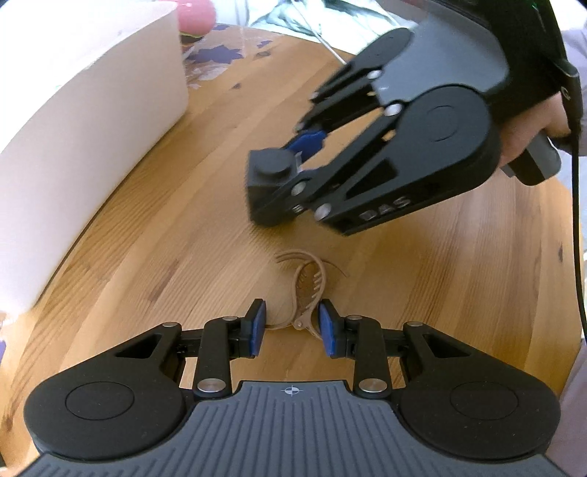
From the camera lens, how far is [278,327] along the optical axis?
6.47 inches

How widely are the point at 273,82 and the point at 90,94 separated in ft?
0.707

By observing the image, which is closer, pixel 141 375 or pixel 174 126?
pixel 141 375

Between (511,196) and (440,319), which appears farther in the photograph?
(511,196)

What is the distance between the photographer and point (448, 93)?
3.00 inches

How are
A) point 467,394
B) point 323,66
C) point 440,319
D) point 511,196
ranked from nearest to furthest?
point 467,394 < point 440,319 < point 511,196 < point 323,66

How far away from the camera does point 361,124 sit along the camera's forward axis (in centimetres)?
25.5

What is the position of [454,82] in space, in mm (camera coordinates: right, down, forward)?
(60, -58, 74)

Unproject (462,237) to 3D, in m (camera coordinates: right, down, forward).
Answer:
(0.150, -0.002, 0.206)

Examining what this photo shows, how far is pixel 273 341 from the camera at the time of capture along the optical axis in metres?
0.164

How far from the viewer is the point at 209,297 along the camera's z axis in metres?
0.177

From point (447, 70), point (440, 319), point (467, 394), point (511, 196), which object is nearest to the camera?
point (467, 394)

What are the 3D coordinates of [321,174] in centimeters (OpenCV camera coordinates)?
(1.4, -3.0, 12.3)

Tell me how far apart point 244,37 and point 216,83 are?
0.477 feet

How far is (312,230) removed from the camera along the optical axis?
0.202 meters

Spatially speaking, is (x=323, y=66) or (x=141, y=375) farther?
(x=323, y=66)

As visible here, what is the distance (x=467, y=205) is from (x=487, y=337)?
0.125 metres

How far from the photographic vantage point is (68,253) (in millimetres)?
180

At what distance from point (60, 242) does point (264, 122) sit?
220 millimetres

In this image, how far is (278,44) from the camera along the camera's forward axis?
330mm

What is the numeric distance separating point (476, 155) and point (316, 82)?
0.274 meters

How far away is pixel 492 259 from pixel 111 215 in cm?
34.0

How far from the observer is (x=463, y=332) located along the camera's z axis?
0.171 meters
